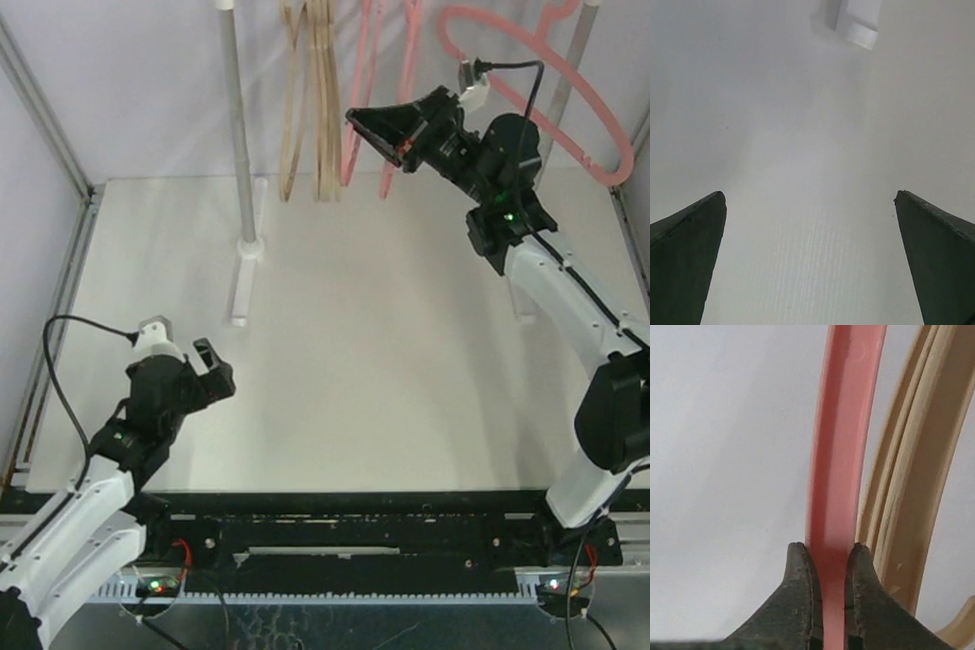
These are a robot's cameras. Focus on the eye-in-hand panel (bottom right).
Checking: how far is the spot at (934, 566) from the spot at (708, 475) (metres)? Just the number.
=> 0.42
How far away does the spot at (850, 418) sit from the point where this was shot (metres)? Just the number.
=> 0.12
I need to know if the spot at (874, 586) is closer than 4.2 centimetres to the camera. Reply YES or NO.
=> NO
